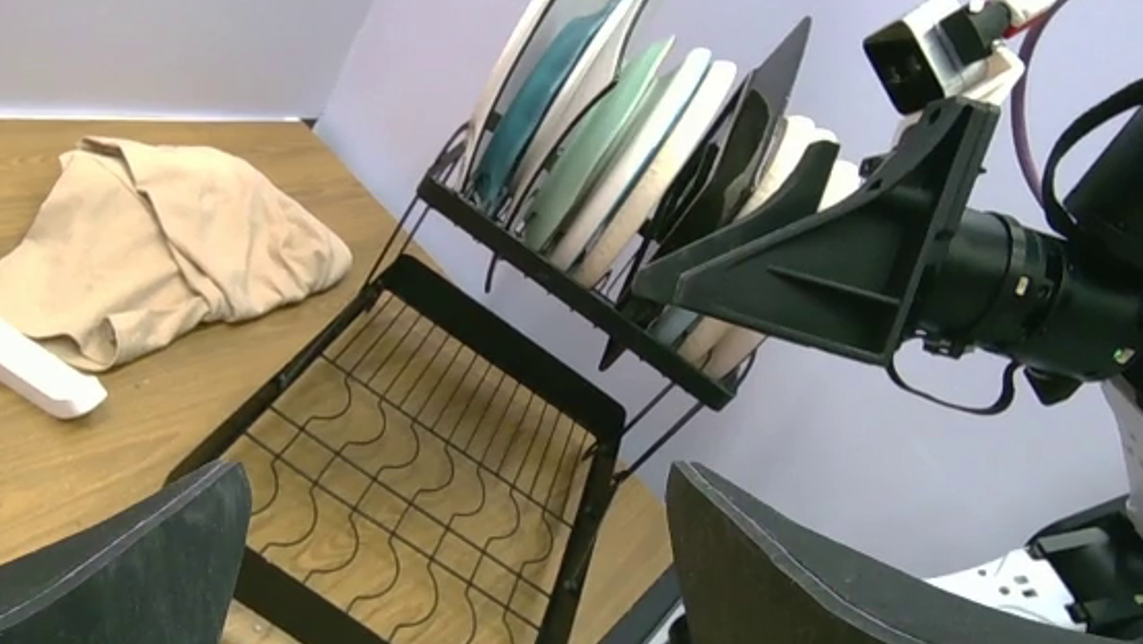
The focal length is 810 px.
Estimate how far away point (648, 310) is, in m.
0.550
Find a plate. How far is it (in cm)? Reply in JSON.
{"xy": [595, 139], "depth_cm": 51.3}
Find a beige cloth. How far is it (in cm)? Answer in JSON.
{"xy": [155, 242], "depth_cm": 69.2}
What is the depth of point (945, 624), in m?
0.074
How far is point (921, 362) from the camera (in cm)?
77.5
